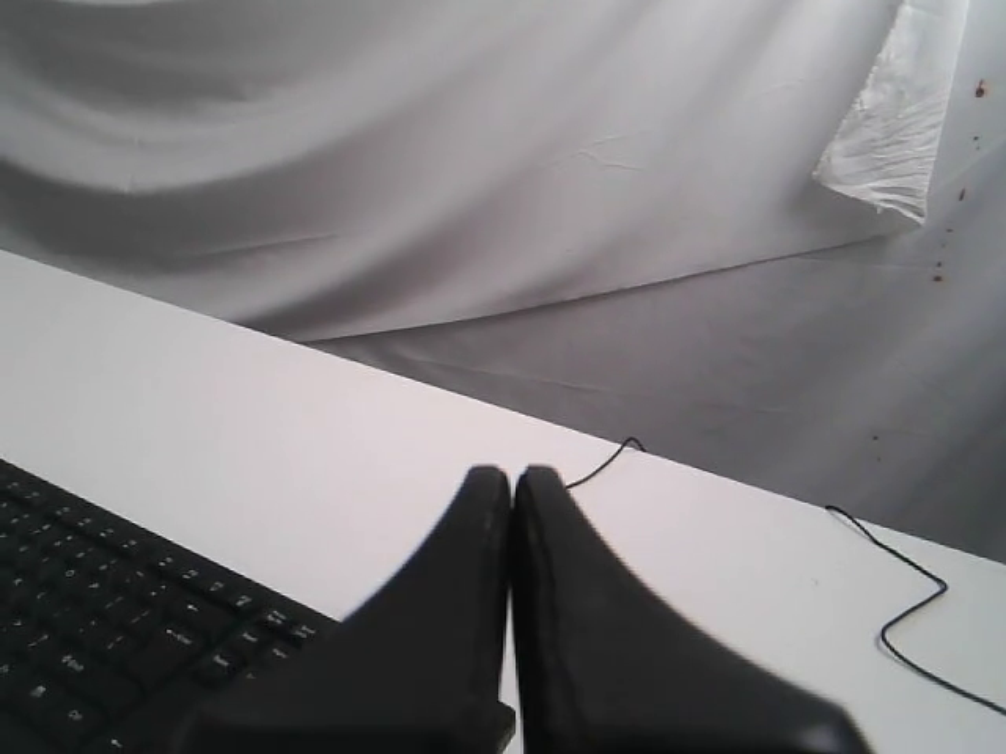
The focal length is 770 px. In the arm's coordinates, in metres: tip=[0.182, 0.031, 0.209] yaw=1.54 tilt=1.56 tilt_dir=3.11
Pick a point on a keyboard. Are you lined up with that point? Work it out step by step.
Keyboard: pixel (123, 627)
Going straight down, the gripper lands: below the image
Gap right in the image ≈ -0.157 m
Gap up in the image ≈ 0.213 m
Image right, in the arm's axes = (cos(yaw), sin(yaw)) = (cos(1.54), sin(1.54)) = (0.031, 1.000)
Image up, in the arm's axes = (-sin(yaw), cos(yaw)) = (-1.000, 0.031)
Move = gap right × image right + gap up × image up = -0.157 × (0.031, 1.000) + 0.213 × (-1.000, 0.031) = (-0.218, -0.150) m
Target = tip + move = (0.182, 0.031) + (-0.218, -0.150) = (-0.036, -0.119) m
Length of the move = √((-0.218)² + (-0.150)²) = 0.265 m
Lined up (within 0.02 m)? 0.265 ≥ 0.02, so no
